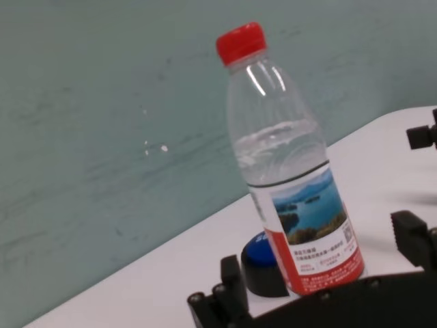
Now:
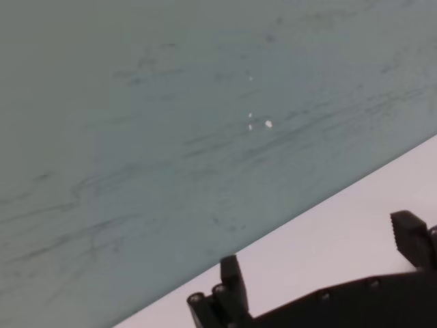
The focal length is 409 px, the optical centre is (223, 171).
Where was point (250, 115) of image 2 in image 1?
[146, 142]
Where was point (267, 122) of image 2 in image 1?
[162, 147]
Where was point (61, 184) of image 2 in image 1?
out of view
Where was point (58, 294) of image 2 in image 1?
out of view
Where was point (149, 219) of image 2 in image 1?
[55, 235]
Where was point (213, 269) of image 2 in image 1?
[118, 273]
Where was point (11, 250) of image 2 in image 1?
out of view
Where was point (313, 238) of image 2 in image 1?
[198, 244]
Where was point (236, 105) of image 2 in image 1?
[132, 135]
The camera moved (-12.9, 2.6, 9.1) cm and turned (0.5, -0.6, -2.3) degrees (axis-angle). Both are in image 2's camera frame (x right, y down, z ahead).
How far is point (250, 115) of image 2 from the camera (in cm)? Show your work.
Match in image 1: (146, 142)
Lens distortion: small
Without the rotation = (146, 142) rotated by (-0.5, 0.6, 2.3) degrees = (152, 143)
Shift in x = 152 - 250 = -98 px
Pixels from centre = 152 - 223 = -71 px
Depth = (focal length * move right - pixels from centre * move ahead) / shift = (409 * (-12.9) - (-71) * 9.1) / (-98) = (-5276.1 - (-646.1)) / (-98) = -4630 / (-98) = 47.2 cm
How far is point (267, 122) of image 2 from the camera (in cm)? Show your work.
Match in image 1: (162, 147)
Lens distortion: small
Without the rotation = (162, 147) rotated by (-0.5, 0.6, 2.3) degrees = (167, 148)
Shift in x = 167 - 267 = -100 px
Pixels from centre = 167 - 223 = -56 px
Depth = (focal length * move right - pixels from centre * move ahead) / shift = (409 * (-12.9) - (-56) * 9.1) / (-100) = (-5276.1 - (-509.6)) / (-100) = -4766.5 / (-100) = 47.7 cm
